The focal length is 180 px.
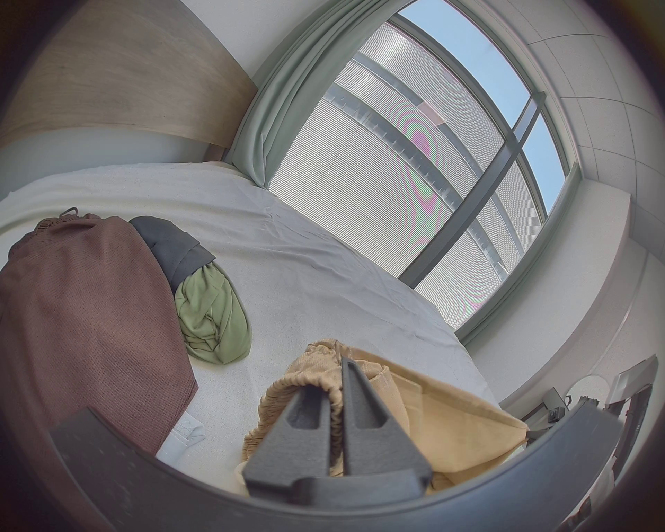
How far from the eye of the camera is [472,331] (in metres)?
1.517

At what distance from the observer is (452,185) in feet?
3.825

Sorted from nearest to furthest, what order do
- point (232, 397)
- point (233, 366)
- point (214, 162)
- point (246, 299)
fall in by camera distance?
point (232, 397), point (233, 366), point (246, 299), point (214, 162)

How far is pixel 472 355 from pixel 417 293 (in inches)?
40.89

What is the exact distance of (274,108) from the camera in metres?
0.713

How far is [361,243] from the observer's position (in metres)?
1.316

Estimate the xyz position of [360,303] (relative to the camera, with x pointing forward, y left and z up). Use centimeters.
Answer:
(56.9, -9.0, -11.8)

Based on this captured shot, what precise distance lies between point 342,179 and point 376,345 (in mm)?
1009

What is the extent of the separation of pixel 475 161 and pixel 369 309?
59.94 inches

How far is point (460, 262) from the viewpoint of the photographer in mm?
1353

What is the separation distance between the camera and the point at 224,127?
0.695m

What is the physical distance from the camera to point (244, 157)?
2.657ft

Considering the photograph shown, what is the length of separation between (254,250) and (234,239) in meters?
0.055

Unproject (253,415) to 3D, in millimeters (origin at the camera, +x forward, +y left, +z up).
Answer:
(158, 90, -171)

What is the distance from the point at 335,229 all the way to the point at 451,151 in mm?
1075

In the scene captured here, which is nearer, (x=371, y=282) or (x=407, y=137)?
(x=371, y=282)

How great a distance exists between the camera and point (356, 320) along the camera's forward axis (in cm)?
46.4

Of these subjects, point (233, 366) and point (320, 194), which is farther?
point (320, 194)

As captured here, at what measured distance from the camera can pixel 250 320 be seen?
26.3 cm

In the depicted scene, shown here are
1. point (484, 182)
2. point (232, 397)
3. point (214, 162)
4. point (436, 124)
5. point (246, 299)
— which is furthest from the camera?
point (484, 182)

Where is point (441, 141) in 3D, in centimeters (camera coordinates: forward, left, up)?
(100.3, -79.0, 90.2)

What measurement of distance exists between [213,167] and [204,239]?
625mm

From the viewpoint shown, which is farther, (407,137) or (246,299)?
(407,137)
